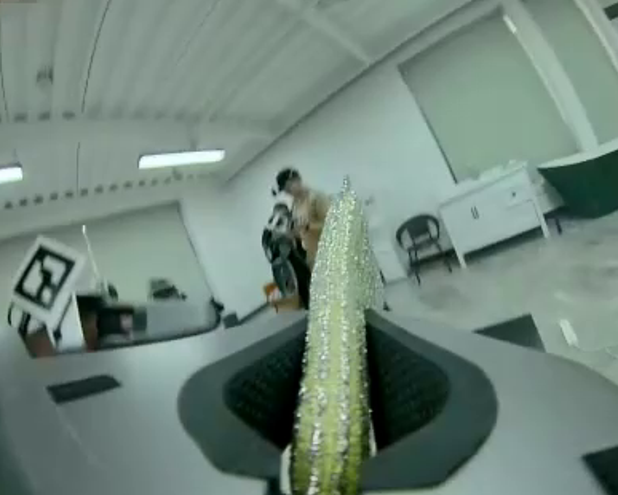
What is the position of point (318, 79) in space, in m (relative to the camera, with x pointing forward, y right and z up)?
(2.792, 0.077, 2.303)

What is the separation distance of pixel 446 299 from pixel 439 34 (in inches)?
124.31

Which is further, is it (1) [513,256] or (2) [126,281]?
(2) [126,281]

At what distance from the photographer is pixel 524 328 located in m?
0.376

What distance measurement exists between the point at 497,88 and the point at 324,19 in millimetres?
2184

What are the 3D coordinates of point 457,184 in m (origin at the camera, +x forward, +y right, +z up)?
(2.566, 1.847, 0.730)

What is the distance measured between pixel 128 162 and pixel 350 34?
348.6cm

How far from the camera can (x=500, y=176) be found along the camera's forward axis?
1828 mm

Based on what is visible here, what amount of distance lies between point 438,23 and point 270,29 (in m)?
2.160

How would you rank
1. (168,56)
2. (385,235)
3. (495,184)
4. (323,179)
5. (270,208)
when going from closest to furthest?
(168,56), (495,184), (385,235), (323,179), (270,208)

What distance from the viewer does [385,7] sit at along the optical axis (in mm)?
1656

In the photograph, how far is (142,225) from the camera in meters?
4.164

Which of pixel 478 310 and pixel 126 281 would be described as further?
pixel 126 281

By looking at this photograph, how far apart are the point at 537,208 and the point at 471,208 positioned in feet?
2.223

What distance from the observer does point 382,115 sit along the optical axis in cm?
283.3

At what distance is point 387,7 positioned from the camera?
5.437 feet

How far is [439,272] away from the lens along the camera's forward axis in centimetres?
260.6

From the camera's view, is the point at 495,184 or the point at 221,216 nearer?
the point at 495,184

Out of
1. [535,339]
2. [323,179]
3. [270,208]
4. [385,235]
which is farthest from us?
[270,208]

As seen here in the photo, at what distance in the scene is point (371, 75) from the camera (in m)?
2.697

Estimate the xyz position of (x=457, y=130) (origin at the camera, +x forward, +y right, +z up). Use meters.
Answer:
(2.370, 1.832, 1.399)

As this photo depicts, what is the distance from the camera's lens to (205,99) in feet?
7.825

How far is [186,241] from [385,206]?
3865 mm
